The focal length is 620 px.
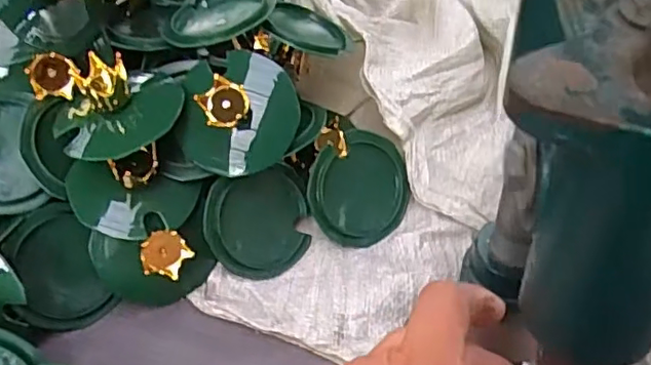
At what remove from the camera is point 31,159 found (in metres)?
0.36

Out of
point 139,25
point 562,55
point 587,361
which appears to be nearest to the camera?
point 562,55

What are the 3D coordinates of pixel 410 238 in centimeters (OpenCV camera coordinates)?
(5.7, 3.7, 41.4)

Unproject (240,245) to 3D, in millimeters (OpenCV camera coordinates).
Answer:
(-53, 40, 388)

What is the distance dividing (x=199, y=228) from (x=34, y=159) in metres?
0.10

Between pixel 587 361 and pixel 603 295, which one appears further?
pixel 587 361

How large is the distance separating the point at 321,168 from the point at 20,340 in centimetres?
19.8

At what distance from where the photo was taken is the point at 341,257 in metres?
0.41

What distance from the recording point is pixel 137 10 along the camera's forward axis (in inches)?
17.16

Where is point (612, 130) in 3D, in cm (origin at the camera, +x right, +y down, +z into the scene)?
(6.5, -1.2, 13.9)

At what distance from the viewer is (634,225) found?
166 millimetres

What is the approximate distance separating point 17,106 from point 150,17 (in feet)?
0.38

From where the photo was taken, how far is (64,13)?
1.347 ft

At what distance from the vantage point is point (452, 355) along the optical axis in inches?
8.95

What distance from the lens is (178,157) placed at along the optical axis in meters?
0.38

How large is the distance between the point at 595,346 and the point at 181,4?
33.3 cm

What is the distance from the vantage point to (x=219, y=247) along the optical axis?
384 mm

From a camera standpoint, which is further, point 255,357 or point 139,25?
point 139,25

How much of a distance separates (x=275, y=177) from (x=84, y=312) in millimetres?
144

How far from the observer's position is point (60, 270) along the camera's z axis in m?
0.37

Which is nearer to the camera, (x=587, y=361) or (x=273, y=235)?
(x=587, y=361)

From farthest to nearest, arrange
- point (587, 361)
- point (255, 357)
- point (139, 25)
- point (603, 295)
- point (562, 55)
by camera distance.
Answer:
point (139, 25) → point (255, 357) → point (587, 361) → point (603, 295) → point (562, 55)

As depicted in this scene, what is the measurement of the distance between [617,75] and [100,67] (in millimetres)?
290
